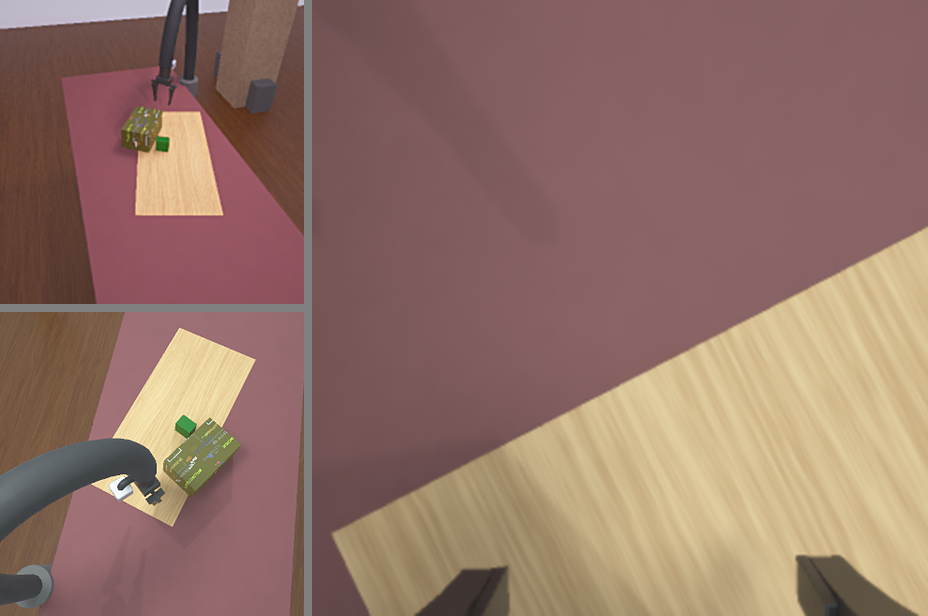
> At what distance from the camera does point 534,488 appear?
I'd say 7.4 inches.
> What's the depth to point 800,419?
Approximately 7.1 inches.
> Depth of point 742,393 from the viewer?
Approximately 7.2 inches.
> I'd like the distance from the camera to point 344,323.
Maybe 7.7 inches.
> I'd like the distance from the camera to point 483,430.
The camera is 7.5 inches from point 483,430.
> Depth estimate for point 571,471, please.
Its depth is about 7.4 inches.
